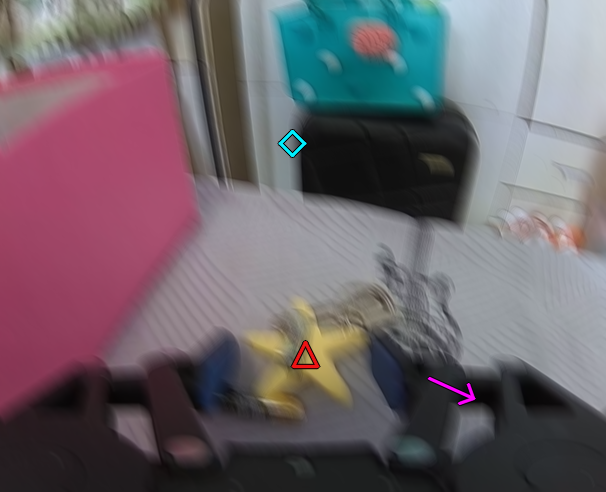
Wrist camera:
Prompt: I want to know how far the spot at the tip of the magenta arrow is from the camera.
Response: 81 mm, roughly.

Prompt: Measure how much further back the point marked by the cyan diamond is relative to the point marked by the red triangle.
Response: Looks like 849 mm.

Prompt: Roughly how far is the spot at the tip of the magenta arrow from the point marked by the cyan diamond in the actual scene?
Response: approx 976 mm

